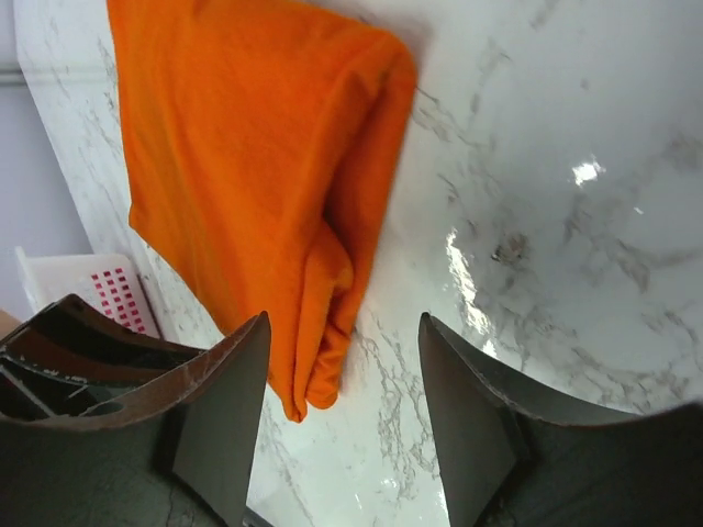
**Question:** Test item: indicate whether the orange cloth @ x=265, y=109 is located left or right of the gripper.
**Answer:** left

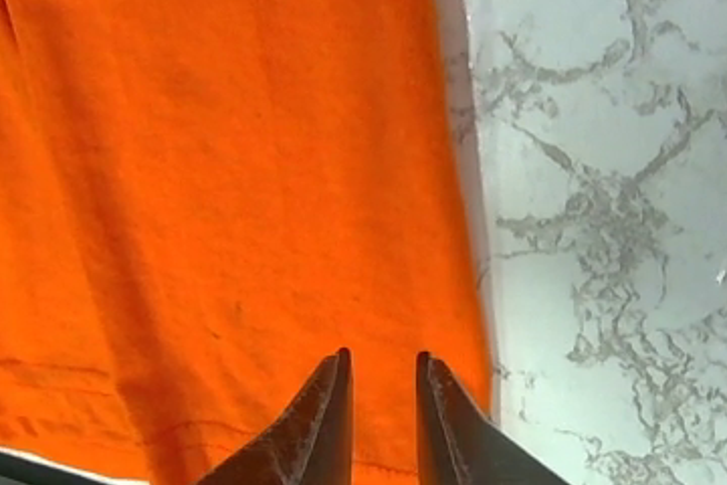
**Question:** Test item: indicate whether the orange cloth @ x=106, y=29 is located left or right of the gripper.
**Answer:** left

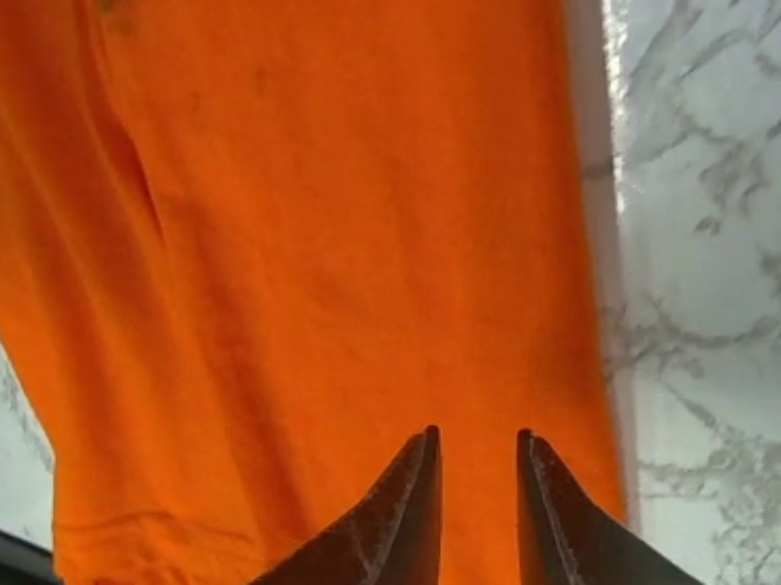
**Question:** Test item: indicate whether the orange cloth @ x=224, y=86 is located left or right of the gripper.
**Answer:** left

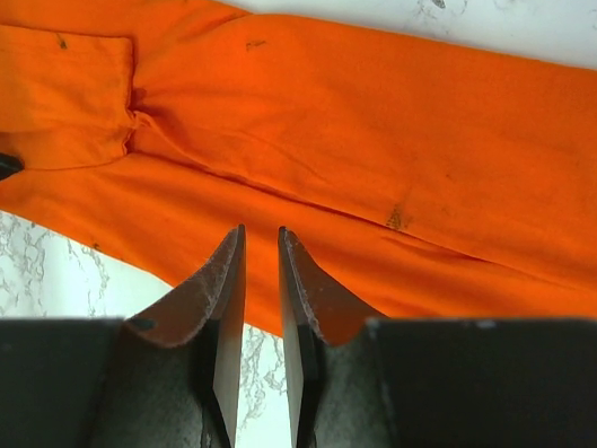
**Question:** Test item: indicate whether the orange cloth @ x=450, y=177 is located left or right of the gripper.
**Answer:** right

